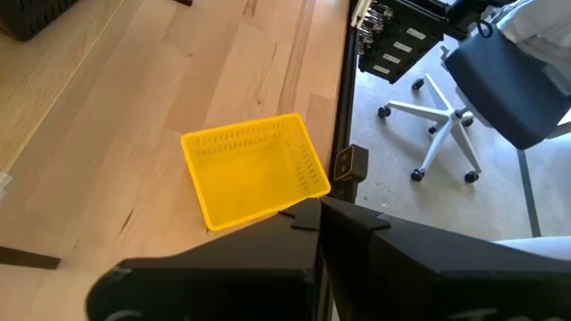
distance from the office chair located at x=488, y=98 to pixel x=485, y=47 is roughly 11.1 in
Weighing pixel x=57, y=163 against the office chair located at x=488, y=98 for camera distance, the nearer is pixel x=57, y=163.
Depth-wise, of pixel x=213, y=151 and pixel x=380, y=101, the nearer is pixel x=213, y=151.
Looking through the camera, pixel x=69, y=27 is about 9.6 in away.
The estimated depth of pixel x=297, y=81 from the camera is 19.7 in.
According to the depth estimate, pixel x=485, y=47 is 52.8 in from the camera.
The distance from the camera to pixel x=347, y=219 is 3.1 in.
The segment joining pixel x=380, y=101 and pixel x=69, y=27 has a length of 68.2 in.
